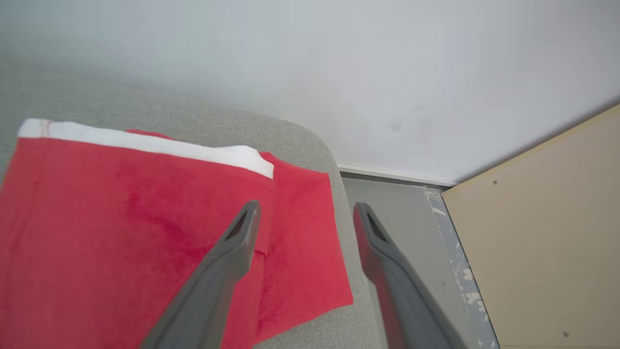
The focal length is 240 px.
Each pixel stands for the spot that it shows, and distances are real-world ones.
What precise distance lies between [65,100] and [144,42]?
151mm

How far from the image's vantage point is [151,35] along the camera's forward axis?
0.32m

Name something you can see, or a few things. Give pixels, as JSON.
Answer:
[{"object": "tan board", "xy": [542, 233]}, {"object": "garment", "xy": [121, 227]}, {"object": "grey floor", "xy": [411, 233]}]

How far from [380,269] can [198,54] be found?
39.9 cm

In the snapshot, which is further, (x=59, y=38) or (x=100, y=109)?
(x=59, y=38)

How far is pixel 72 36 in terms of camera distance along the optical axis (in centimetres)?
30.6

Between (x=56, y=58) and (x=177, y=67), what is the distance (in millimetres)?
169

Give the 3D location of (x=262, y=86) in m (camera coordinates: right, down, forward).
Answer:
(-0.078, -0.183, 0.406)

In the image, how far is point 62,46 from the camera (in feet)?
1.03

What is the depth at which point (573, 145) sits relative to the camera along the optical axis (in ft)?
1.96

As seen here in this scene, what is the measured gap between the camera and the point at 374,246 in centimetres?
8.3

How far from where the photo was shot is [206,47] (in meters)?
0.34

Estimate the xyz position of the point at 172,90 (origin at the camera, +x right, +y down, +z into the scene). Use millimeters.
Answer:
(-226, -171, 393)

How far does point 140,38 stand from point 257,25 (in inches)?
6.43

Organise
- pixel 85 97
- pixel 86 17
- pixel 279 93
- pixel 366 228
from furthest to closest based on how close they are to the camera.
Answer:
pixel 279 93 → pixel 86 17 → pixel 85 97 → pixel 366 228

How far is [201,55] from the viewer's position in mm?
348

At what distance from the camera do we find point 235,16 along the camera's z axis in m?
0.31

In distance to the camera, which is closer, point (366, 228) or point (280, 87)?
point (366, 228)
